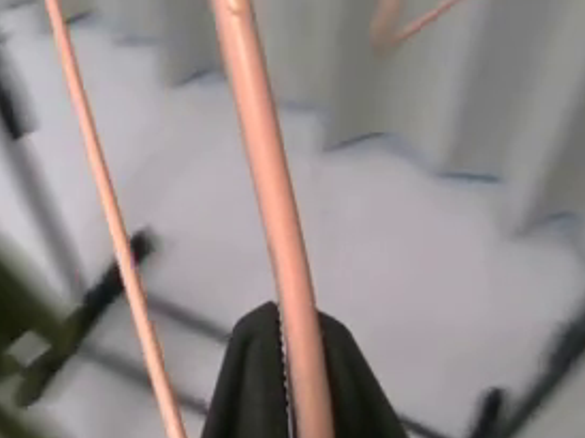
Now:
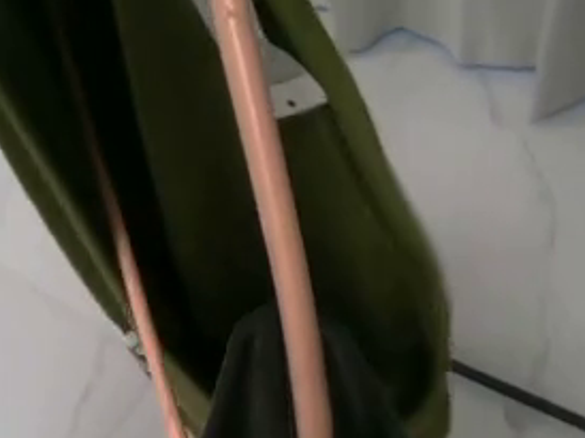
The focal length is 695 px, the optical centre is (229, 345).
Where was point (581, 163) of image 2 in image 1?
[356, 187]
